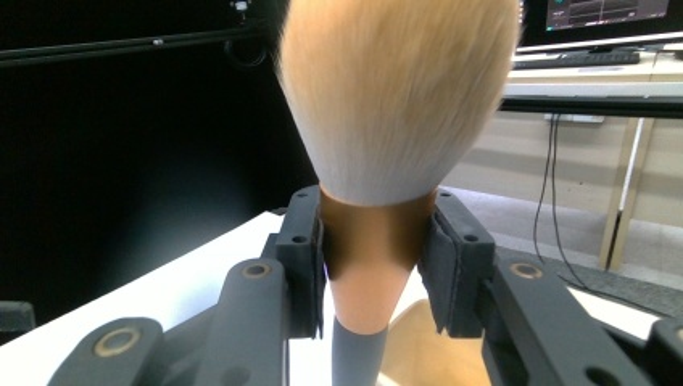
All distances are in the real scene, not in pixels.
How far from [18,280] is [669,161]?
2.043 meters

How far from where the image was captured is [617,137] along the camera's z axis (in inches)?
45.14

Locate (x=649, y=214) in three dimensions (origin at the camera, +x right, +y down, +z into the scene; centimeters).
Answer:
(105.0, 7.6, 118.0)

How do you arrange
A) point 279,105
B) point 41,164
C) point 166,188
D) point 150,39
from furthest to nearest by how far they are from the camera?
point 279,105 > point 166,188 > point 150,39 > point 41,164

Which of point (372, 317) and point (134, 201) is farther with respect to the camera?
point (134, 201)

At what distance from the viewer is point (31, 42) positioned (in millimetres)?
965

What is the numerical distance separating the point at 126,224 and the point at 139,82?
0.480 m

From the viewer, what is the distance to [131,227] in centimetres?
120.7

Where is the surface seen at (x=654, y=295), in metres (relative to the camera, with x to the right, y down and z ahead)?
(1.139, 0.374, 1.263)

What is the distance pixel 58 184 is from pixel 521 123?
158.1cm

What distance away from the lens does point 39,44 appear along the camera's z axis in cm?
97.6

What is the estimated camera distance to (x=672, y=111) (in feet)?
2.481

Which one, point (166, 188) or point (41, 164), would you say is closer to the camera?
point (41, 164)

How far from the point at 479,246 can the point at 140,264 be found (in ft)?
4.645

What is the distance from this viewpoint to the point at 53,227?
107.9 cm

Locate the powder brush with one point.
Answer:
(385, 121)

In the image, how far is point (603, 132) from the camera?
45.84 inches

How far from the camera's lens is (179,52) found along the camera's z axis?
1.215m
